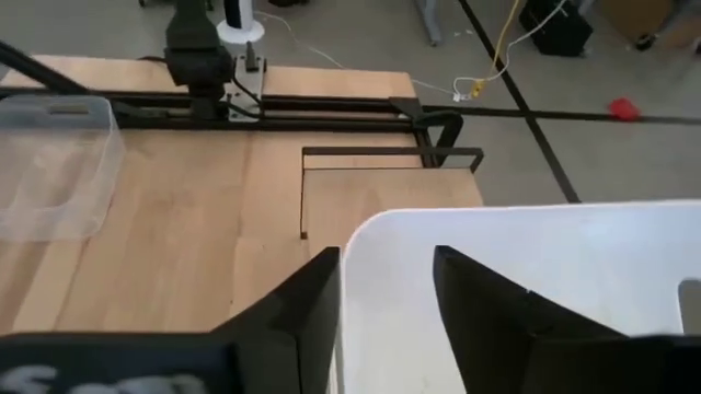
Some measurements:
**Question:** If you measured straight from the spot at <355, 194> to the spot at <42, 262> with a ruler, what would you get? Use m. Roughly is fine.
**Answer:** My estimate is 0.41 meters.

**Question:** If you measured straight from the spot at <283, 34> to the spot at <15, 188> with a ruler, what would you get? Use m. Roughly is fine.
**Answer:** My estimate is 2.20 meters.

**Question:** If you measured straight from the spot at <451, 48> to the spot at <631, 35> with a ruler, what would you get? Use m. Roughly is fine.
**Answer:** My estimate is 1.59 meters.

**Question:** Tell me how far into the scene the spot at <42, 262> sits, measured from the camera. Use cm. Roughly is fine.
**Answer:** The depth is 44 centimeters.

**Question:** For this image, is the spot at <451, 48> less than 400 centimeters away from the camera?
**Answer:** Yes

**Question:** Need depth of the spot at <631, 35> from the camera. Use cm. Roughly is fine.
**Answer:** Depth: 284 centimeters.

